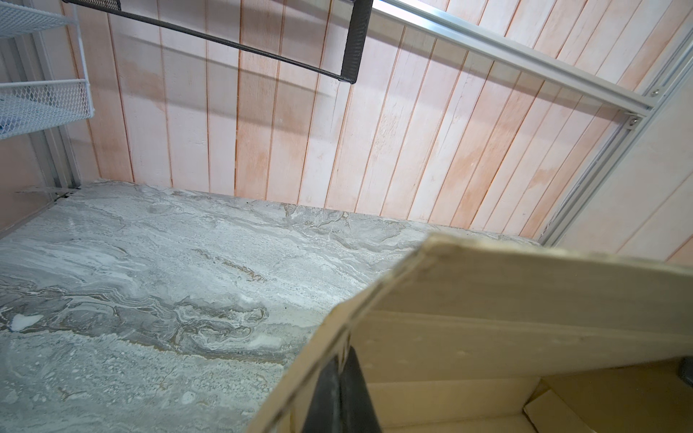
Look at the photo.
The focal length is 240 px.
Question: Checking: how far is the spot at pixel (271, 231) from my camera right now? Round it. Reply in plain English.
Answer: Approximately 45cm.

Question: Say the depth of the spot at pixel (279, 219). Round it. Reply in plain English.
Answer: About 49cm.

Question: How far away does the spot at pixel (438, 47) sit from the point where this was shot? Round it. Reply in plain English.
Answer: Close to 47cm.

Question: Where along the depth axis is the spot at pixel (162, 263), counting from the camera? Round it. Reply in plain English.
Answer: Around 33cm.

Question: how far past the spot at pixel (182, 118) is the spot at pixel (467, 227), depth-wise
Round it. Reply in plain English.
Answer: About 24cm.

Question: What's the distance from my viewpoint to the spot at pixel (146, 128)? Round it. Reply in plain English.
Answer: Its depth is about 45cm.

